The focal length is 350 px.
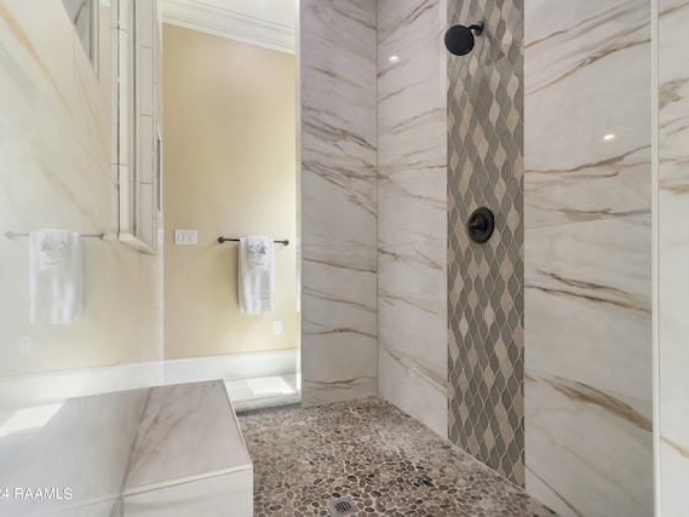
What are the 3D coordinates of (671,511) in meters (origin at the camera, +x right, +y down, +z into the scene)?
(0.45, 0.35, 0.46)

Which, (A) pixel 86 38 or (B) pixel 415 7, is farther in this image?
(B) pixel 415 7

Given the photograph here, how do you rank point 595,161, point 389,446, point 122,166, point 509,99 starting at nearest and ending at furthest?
point 122,166, point 595,161, point 509,99, point 389,446

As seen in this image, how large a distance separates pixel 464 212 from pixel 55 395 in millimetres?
1425

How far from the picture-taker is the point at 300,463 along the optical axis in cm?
143

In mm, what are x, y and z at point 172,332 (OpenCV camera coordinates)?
(-1379, 594, 2820)

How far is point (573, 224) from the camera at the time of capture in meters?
1.07

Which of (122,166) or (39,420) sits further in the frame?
(122,166)

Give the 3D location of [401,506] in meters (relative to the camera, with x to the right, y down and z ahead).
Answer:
(0.19, 0.84, 1.17)

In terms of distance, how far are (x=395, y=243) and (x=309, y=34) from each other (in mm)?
1286

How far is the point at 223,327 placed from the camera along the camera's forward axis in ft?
9.80

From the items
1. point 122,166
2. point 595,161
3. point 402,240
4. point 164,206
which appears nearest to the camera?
point 122,166

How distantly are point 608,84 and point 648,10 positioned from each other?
0.58 feet

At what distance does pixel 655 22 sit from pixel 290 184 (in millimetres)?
2896

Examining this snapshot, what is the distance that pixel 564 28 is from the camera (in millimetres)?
1088

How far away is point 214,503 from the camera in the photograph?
0.84m

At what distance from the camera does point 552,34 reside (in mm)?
1123

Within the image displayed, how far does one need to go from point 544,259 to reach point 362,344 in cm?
120

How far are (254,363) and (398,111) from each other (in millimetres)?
2341

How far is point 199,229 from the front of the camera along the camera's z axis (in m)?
2.91

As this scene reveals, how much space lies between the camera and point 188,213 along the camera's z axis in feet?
9.41

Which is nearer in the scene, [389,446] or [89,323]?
[89,323]

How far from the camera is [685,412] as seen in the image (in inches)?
17.9
